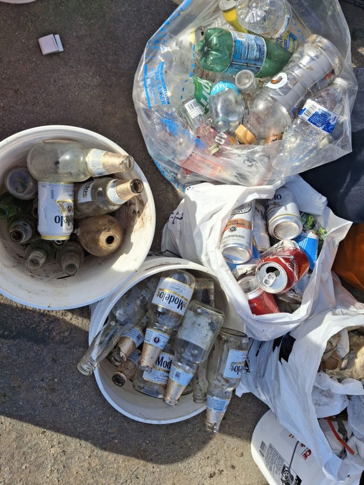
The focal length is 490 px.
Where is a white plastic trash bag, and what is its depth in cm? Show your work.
Location: (205, 246)
Endpoints: (177, 207), (332, 288)
Span in pixels = √((332 - 177)² + (288 - 207)²) = 175 px
Actual span ≈ 33.9 cm
Depth = focal length · actual span / span in pixels = 490 · 33.9 / 175 = 94.9 cm
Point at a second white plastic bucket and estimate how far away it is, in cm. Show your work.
Location: (107, 369)
Endpoints: (133, 419), (178, 259)
Span in pixels = √((178 - 133)² + (419 - 259)²) = 166 px
Actual span ≈ 32.1 cm
Depth = focal length · actual span / span in pixels = 490 · 32.1 / 166 = 94.8 cm
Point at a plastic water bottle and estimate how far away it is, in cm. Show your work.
Location: (290, 89)
Endpoints: (241, 140), (333, 44)
Span in pixels = √((333 - 241)² + (140 - 44)²) = 133 px
Actual span ≈ 26.3 cm
Depth = focal length · actual span / span in pixels = 490 · 26.3 / 133 = 96.9 cm
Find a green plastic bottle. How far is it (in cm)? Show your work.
Location: (241, 53)
Endpoints: (197, 46), (287, 60)
Span in pixels = √((287 - 197)² + (60 - 46)²) = 91 px
Actual span ≈ 18.0 cm
Depth = focal length · actual span / span in pixels = 490 · 18.0 / 91 = 96.9 cm
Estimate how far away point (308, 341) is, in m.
0.916
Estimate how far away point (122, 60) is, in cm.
104.9
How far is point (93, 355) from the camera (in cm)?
86.6
